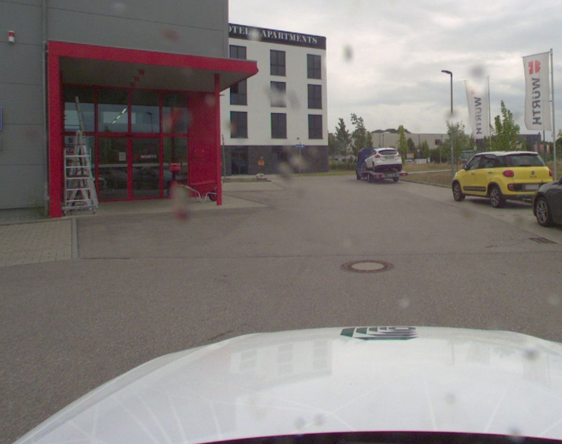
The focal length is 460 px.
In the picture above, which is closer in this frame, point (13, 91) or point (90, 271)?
point (90, 271)

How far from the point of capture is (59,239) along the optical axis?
9728 millimetres

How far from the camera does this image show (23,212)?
43.1 feet

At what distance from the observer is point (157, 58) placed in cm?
1281

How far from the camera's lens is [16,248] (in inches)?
353

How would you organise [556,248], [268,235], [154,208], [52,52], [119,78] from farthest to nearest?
[119,78] > [154,208] > [52,52] > [268,235] > [556,248]

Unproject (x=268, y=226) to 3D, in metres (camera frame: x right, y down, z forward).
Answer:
(-0.18, 0.08, 10.07)

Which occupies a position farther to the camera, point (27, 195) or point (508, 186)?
point (27, 195)

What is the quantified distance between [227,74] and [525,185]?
9.59 meters

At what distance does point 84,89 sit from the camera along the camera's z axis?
17.5 m

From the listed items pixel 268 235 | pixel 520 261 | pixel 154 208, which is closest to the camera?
pixel 520 261

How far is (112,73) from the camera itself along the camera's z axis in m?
14.6

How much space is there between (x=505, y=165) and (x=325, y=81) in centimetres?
3841

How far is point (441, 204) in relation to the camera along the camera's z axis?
13.6 m

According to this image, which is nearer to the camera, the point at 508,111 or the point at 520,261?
the point at 520,261

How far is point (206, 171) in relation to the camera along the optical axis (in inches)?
731

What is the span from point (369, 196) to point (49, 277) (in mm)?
12061

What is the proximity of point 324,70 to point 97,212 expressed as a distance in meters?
38.8

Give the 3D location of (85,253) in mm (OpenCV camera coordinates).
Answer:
(-2964, 427, 8172)

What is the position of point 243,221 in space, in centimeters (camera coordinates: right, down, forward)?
(-77, -4, 1108)

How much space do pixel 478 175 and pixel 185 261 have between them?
9.88 meters

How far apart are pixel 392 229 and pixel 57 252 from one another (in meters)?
5.80

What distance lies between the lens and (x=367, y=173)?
30.6 metres
